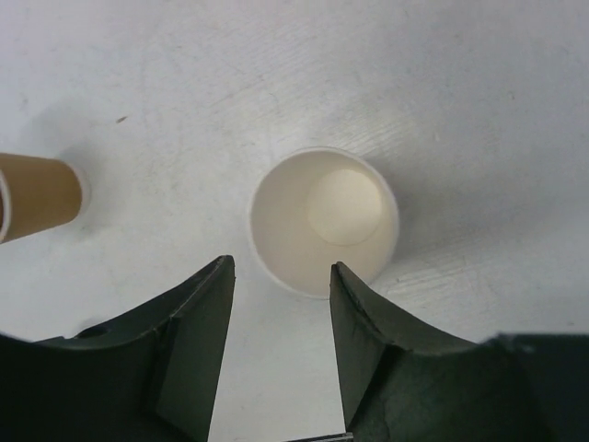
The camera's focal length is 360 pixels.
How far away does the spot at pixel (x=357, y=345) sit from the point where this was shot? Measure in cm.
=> Its depth is about 8cm.
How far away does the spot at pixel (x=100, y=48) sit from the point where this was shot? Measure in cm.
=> Its depth is about 34cm.
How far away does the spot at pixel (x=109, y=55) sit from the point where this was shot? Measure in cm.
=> Its depth is about 34cm.
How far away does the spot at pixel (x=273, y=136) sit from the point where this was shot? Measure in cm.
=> Its depth is about 30cm.
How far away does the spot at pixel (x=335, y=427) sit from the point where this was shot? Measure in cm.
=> Its depth is about 33cm.
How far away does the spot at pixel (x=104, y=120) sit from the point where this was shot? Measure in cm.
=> Its depth is about 35cm.
